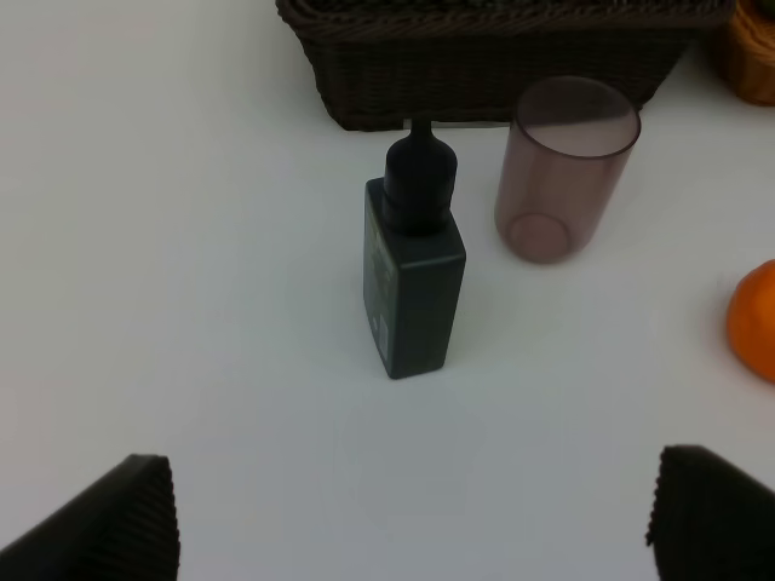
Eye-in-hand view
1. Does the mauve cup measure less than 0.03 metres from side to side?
no
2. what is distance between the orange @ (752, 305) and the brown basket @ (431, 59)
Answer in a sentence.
It's about 0.240 metres.
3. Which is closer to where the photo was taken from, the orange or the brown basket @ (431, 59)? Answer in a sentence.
It looks like the orange is nearer.
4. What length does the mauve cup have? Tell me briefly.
close to 0.111 metres
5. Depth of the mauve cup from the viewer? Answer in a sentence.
I'd estimate 0.414 metres.
